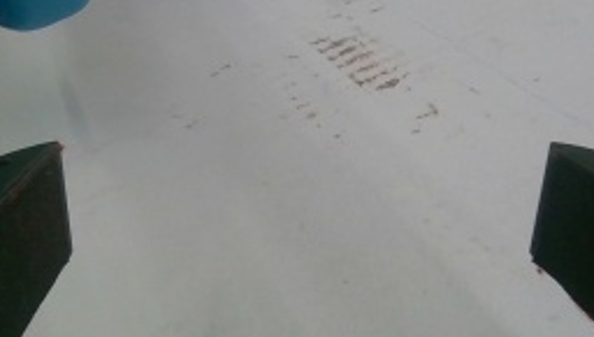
(1) Estimate depth: pixel (349, 115). Measure in inches. No need to be exact.
Solution: Roughly 10 inches.
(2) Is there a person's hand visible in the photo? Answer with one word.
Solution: No
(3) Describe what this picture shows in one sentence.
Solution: A pale, whitish surface with brown scuff marks is seen between two dark gripper fingers, with part of a blue object at the top left corner.
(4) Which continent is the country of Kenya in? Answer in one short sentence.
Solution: Kenya is in Africa.
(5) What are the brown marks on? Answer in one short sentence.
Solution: The brown marks are on the pale, whitish surface.
(6) Is the point near (365, 203) nearer to the point the photo was taken from than pixel (548, 310)? Return a boolean.
Solution: False
